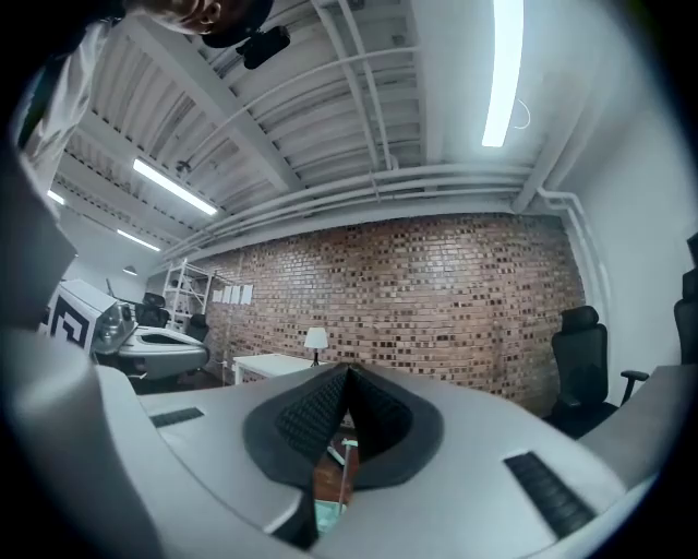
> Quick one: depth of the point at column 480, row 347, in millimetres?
1141mm
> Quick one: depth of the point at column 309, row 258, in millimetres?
1966mm
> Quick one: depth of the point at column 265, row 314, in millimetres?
1938mm
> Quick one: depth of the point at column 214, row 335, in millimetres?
2182mm
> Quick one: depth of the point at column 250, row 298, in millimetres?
2104mm
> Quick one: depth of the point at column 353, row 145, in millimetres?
1431mm
